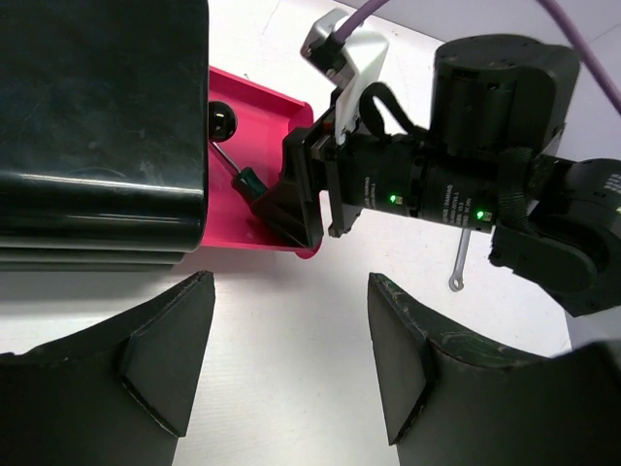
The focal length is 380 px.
> Distance of point (530, 64) from camera < 3 inches?
(1) Yes
(2) No
(2)
> Work out how far point (575, 172) is from the camera's viewpoint.
(1) 38 inches
(2) 9 inches
(3) 18 inches
(2)
> how far away is point (575, 172) from point (305, 373)
(1) 13 inches
(2) 8 inches
(1)
> Is the separation between point (305, 373) and the camera under 8 inches?
(1) Yes
(2) No
(2)
> Please verify whether the lens is less than 33 inches from point (225, 154).
(1) Yes
(2) No
(1)
> Distance of point (579, 306) from the lens?
(1) 6 inches
(2) 9 inches
(3) 4 inches
(4) 3 inches
(2)
